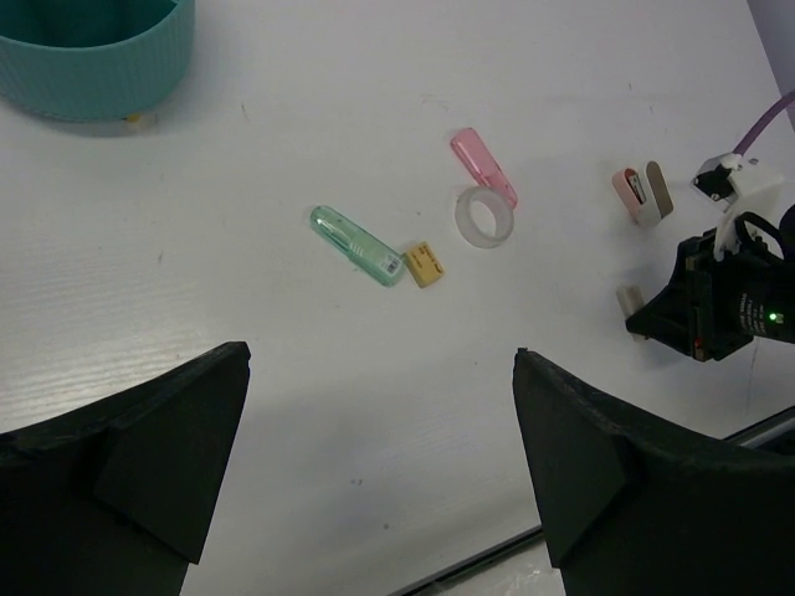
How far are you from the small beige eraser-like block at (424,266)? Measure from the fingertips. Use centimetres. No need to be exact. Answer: 26 centimetres
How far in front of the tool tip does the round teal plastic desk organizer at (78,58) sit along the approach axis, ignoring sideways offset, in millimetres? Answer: 184 millimetres
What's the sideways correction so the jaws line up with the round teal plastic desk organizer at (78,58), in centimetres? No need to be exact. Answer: Left by 17 centimetres
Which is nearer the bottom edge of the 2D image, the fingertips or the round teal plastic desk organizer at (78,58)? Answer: The fingertips
